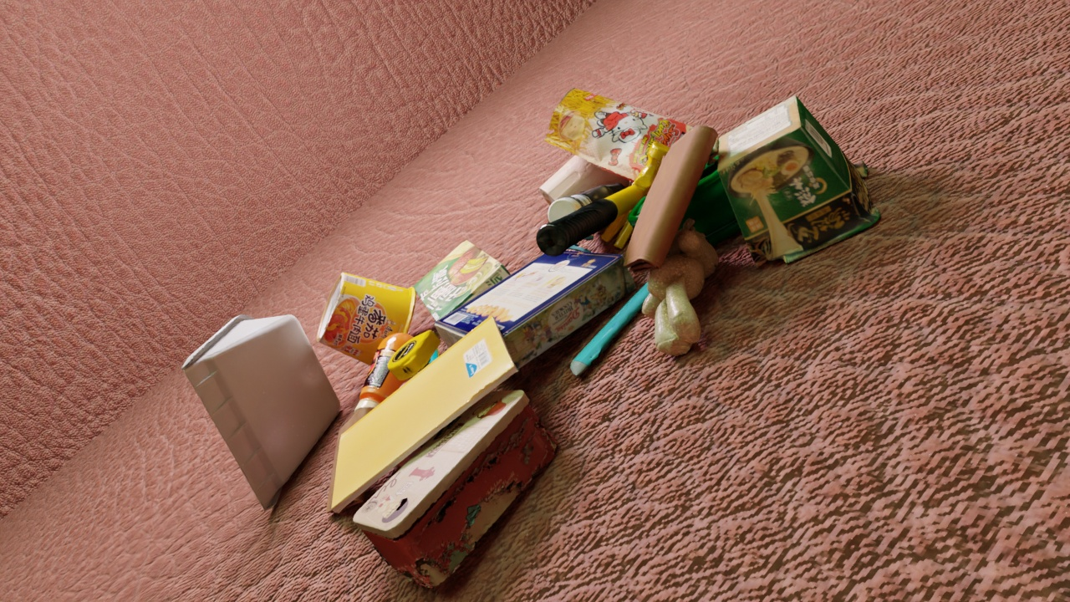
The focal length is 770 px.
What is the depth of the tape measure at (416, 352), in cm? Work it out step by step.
Endpoints: (392, 373), (437, 334)
Actual span: about 6.8 cm
Apparent span = sqrt((437 - 392)^2 + (373 - 334)^2) = 60 px
Distance from the camera = focal length * actual span / apparent span = 770 * 6.8 / 60 = 87.3 cm
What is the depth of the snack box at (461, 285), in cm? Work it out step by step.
Endpoints: (426, 307), (496, 258)
Actual span: about 12.1 cm
Apparent span = sqrt((496 - 426)^2 + (307 - 258)^2) = 85 px
Distance from the camera = focal length * actual span / apparent span = 770 * 12.1 / 85 = 109.6 cm
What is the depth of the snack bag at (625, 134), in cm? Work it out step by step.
Endpoints: (556, 107), (671, 145)
Actual span: about 16.1 cm
Apparent span = sqrt((671 - 556)^2 + (145 - 107)^2) = 121 px
Distance from the camera = focal length * actual span / apparent span = 770 * 16.1 / 121 = 102.5 cm
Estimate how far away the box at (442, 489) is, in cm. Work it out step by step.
Endpoints: (384, 560), (534, 409)
Actual span: about 18.2 cm
Apparent span = sqrt((534 - 384)^2 + (560 - 409)^2) = 213 px
Distance from the camera = focal length * actual span / apparent span = 770 * 18.2 / 213 = 65.8 cm
